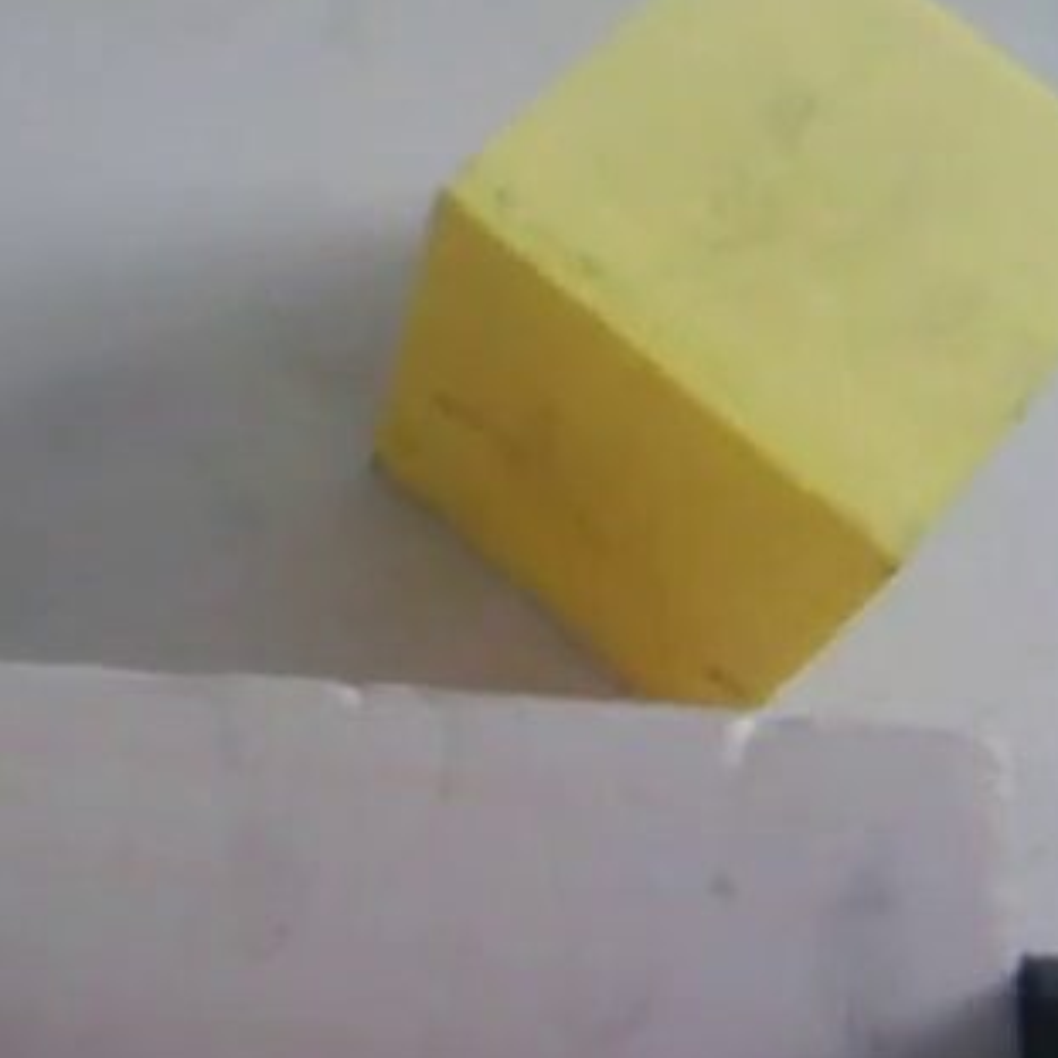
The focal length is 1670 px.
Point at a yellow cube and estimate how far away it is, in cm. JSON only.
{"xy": [763, 273], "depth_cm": 16.8}
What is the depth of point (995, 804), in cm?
10.5
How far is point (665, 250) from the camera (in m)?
0.167
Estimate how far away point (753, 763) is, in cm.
10.5
